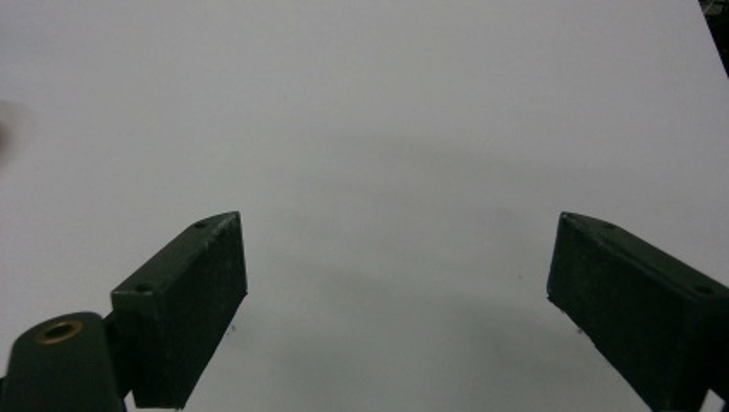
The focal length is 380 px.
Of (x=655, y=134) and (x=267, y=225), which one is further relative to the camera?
(x=655, y=134)

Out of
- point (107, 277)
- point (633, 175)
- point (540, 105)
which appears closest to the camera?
point (107, 277)

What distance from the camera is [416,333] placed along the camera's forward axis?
121mm

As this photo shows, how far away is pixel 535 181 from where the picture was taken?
154 millimetres

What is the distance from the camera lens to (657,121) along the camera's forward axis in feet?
0.57

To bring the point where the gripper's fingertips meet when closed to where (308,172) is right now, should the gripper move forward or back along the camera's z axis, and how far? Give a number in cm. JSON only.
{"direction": "forward", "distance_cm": 4.5}

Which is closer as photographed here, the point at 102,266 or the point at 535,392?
the point at 535,392

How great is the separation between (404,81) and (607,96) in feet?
0.33

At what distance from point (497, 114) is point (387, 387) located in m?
0.13

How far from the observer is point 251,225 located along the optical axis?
14.4 cm

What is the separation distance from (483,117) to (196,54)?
0.516ft

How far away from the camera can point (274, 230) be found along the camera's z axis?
0.14 m

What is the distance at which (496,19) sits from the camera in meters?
0.22

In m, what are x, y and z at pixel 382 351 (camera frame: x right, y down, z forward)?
(0.006, 0.046, 0.118)

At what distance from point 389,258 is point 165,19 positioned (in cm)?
20.6

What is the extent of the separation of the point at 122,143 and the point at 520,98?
0.617 feet

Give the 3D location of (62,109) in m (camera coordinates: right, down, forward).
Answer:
(-0.148, -0.047, 0.182)

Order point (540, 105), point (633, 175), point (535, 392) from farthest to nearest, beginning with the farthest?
1. point (540, 105)
2. point (633, 175)
3. point (535, 392)

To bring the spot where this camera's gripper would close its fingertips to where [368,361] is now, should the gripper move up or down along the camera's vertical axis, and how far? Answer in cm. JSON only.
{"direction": "down", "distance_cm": 4.2}

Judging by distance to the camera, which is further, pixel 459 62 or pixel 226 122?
pixel 459 62

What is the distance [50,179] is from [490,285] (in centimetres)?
18.3

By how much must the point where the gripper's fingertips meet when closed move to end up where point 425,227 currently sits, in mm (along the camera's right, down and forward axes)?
(15, 2, 30)

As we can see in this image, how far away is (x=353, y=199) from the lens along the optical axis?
15.0cm

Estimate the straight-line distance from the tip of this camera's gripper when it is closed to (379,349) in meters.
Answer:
0.04

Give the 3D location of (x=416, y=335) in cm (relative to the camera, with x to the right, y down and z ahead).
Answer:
(1.7, 4.2, 12.0)

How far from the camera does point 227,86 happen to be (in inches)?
7.46

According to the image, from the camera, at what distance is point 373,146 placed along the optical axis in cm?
16.5
